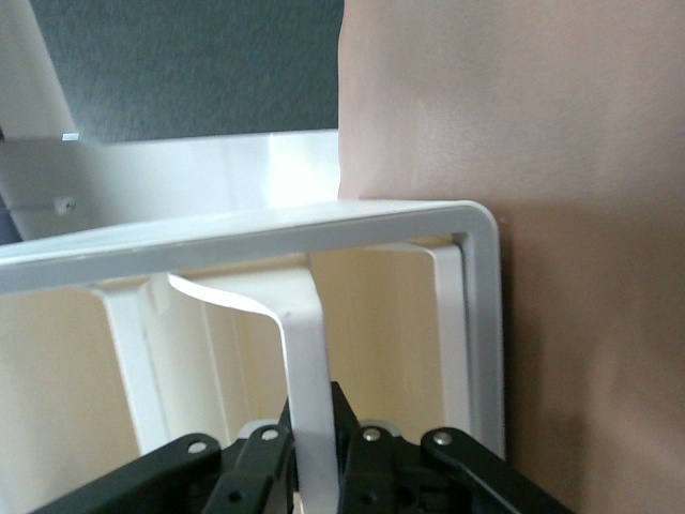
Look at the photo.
- At what distance from the camera does the drawer at (320, 230) appear?
- 161 millimetres
- From the viewpoint of this shot, is the spot at (484, 478) under 40 millimetres away? Reply YES or NO.
- NO
- Estimate the true distance between the spot at (224, 408) and the drawer at (320, 230).
- 170 millimetres
- camera-to-spot at (377, 112) minus camera-to-spot at (554, 125)?
- 234 millimetres
